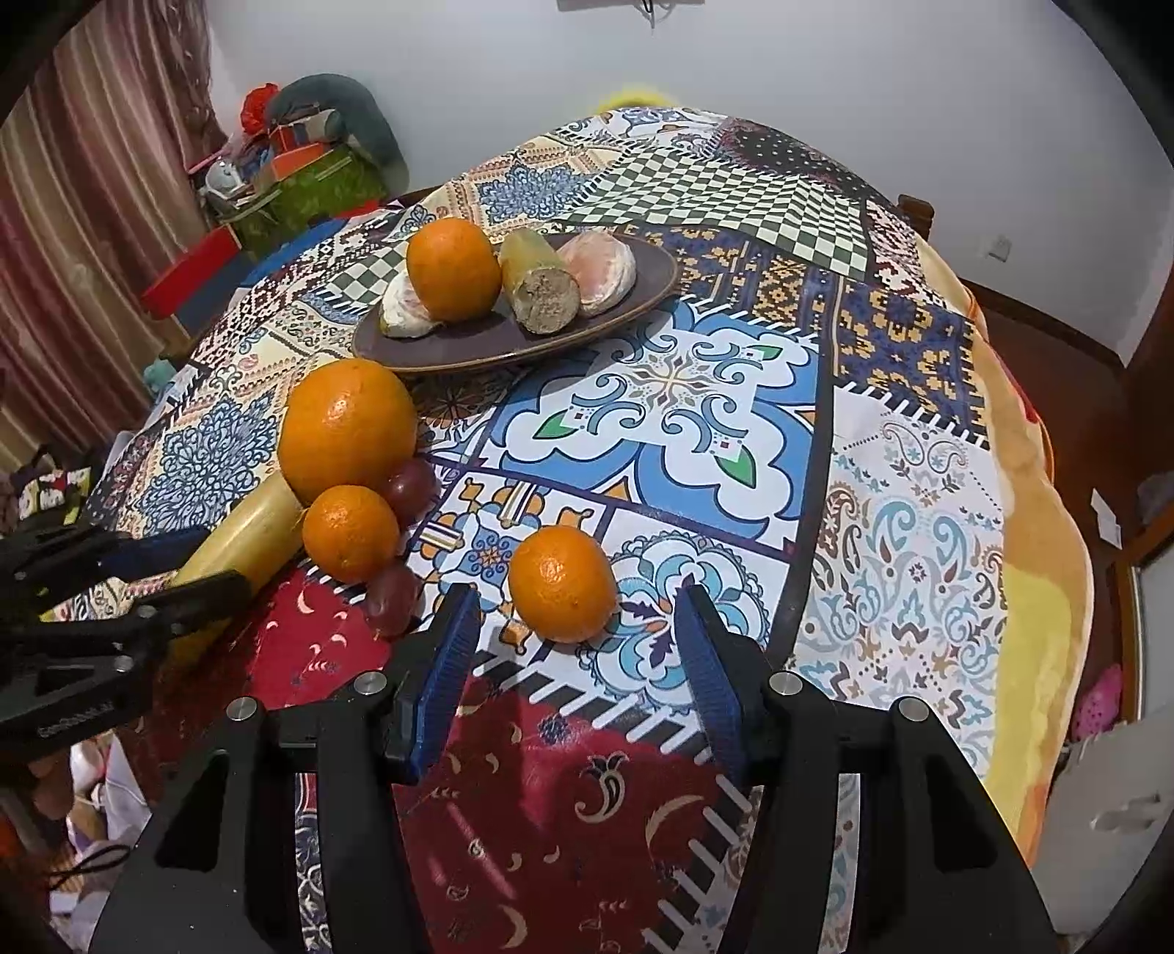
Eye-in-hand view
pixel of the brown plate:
470,344
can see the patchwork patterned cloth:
Yes
